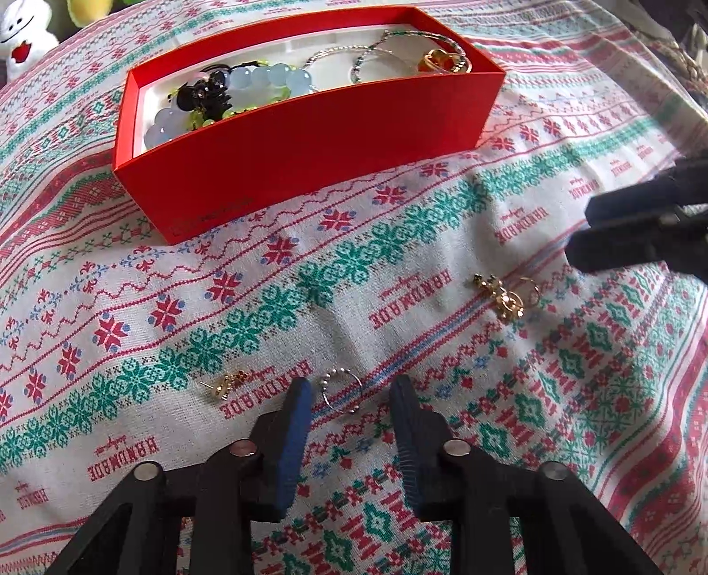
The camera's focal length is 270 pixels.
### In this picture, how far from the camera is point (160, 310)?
12.2 cm

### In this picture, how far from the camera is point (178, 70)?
13.2 cm

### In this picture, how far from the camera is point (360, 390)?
11.8 cm

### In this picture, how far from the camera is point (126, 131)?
10.0 cm

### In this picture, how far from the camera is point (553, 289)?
14.0 cm

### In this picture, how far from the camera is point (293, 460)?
7.9 cm

